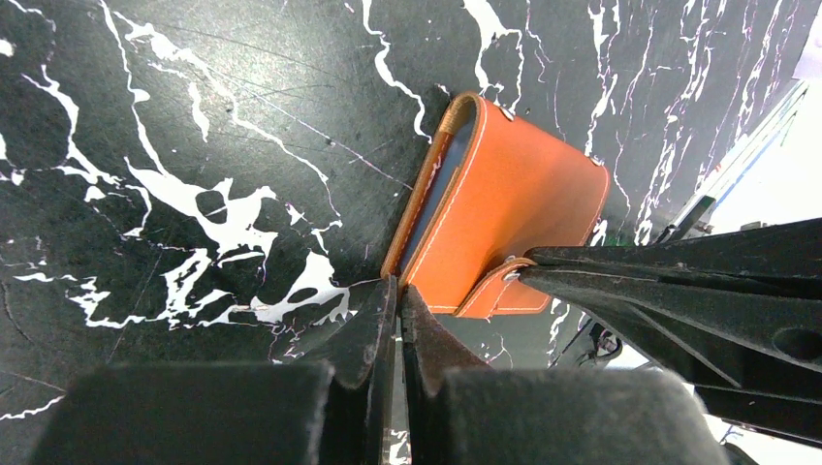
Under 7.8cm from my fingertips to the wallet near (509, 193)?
Yep
